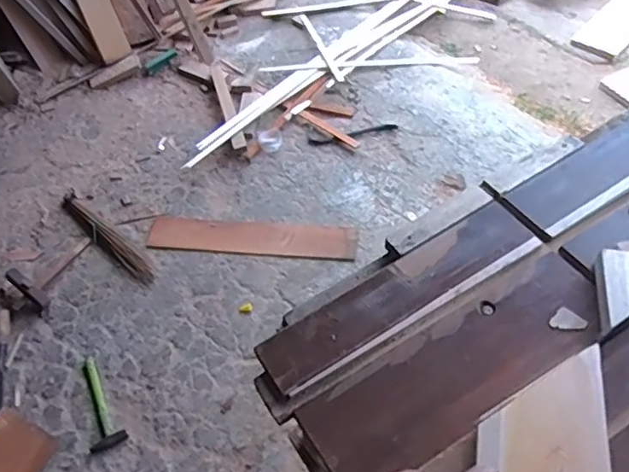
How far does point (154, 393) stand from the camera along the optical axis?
4.775ft

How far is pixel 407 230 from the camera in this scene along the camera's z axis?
2.321ft

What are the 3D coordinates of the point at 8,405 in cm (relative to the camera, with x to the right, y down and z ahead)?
(-77.5, 43.0, 146.0)

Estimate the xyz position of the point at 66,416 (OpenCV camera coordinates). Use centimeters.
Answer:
(-61.1, 44.4, 143.2)

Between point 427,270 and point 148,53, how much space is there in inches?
72.17

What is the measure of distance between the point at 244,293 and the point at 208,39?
1.10m

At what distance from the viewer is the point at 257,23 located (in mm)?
2295

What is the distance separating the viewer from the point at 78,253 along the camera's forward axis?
5.566ft

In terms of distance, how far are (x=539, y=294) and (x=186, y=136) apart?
1.53 meters

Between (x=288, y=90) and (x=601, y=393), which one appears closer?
(x=601, y=393)

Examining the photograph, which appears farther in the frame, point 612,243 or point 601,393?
point 612,243

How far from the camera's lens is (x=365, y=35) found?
2217 millimetres

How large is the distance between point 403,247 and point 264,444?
841mm

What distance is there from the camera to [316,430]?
0.58m

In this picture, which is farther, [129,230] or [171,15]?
[171,15]

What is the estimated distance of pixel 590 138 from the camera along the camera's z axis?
2.592 ft

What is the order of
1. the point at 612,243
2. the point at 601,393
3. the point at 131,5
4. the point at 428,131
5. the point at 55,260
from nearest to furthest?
the point at 601,393 < the point at 612,243 < the point at 55,260 < the point at 428,131 < the point at 131,5

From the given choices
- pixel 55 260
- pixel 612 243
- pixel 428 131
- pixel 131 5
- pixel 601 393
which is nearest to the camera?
pixel 601 393

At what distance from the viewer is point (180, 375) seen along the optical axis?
1478 mm

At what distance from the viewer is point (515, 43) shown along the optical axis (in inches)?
88.61

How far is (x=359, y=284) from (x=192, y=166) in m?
1.29

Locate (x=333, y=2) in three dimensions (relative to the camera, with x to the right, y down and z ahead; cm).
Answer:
(7.9, -97.7, 237.7)

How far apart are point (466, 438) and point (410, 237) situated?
234mm
